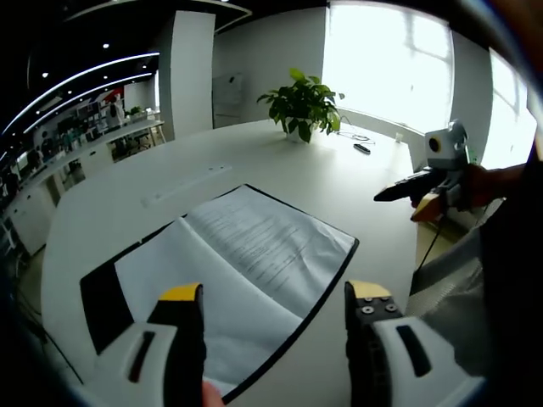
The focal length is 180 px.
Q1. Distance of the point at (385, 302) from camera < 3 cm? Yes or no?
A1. no

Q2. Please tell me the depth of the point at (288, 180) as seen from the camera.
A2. 51 cm

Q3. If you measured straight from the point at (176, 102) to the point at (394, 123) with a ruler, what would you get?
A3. 300 cm

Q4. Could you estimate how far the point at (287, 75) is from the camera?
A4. 217 cm

